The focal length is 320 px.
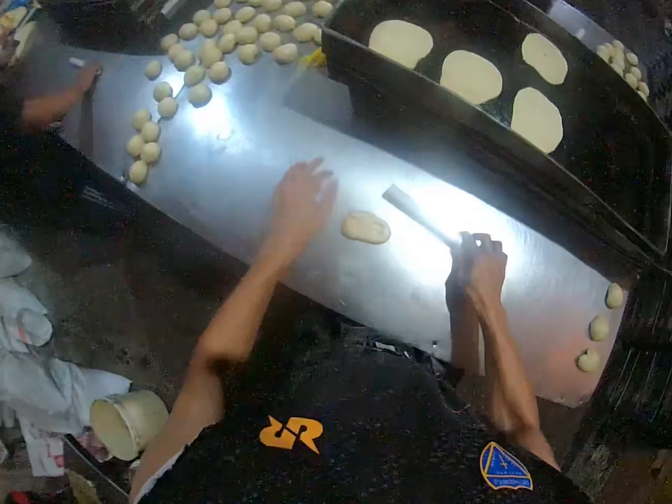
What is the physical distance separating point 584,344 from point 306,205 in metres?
0.65

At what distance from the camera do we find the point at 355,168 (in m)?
0.59

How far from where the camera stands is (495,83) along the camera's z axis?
45.2cm

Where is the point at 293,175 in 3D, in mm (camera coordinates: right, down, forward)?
(-71, -124, 510)

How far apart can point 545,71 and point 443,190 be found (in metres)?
0.34

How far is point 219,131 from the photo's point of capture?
0.63m

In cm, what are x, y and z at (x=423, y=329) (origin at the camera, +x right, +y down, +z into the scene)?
(15.9, 14.5, 56.3)

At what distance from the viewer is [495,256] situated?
506mm

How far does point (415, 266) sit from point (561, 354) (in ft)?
1.26

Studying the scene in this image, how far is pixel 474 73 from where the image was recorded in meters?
0.46

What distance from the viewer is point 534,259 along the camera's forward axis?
0.56 m

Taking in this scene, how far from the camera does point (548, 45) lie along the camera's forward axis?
45.8cm

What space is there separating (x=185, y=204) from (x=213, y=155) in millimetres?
119

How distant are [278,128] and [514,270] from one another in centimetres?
56.3

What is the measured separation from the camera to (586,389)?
1.689ft

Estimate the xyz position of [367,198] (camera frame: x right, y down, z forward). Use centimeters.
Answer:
(5.7, -9.9, 58.3)

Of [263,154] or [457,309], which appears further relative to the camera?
[263,154]

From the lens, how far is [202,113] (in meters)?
0.64

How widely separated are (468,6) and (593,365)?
0.84 meters
